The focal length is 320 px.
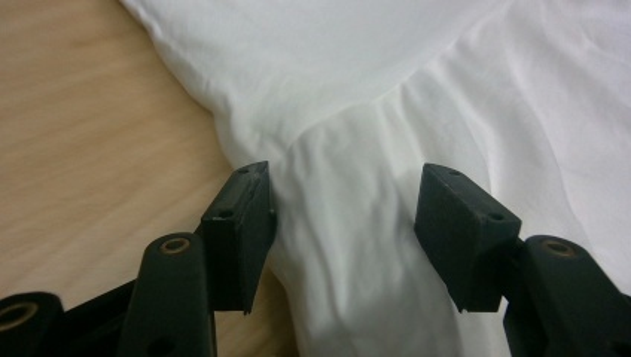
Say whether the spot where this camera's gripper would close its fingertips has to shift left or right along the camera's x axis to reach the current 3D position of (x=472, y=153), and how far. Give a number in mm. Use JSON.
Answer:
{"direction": "right", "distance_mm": 51}

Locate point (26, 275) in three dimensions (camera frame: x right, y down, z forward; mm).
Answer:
(-98, 33, 109)

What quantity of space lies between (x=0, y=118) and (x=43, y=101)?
0.053 feet

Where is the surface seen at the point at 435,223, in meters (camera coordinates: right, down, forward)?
(0.032, 0.012, 0.087)

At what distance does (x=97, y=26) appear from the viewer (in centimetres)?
16.6

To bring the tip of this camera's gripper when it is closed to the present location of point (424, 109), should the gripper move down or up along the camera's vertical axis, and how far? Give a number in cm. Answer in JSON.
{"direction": "up", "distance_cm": 3.7}

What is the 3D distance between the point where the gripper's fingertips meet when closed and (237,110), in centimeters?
5.3

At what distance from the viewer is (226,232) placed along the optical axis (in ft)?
0.230

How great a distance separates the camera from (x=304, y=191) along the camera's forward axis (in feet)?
0.339

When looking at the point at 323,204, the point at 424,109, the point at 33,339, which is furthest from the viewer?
the point at 424,109

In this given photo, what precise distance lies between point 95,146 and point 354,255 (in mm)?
116

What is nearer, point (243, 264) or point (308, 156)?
point (243, 264)

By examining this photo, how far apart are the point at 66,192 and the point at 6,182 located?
0.072 ft

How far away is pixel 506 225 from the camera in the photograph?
6.8 centimetres

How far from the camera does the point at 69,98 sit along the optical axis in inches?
5.62

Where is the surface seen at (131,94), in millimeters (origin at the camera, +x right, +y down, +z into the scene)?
(-85, -39, 149)

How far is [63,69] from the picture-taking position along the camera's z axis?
0.150 metres

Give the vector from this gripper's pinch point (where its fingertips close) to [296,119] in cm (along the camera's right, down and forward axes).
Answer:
(-1.7, -3.0, 0.8)

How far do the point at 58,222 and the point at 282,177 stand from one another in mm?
86

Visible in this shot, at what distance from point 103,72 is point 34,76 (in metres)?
0.028

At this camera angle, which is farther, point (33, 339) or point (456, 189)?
point (456, 189)

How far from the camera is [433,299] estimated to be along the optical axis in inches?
3.58

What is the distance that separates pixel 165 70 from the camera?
159 millimetres

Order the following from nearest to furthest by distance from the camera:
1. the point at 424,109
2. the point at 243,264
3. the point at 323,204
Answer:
the point at 243,264 → the point at 323,204 → the point at 424,109

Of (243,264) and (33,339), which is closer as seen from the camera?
(33,339)

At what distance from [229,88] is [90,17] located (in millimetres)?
106

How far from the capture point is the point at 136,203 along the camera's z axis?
0.126 m
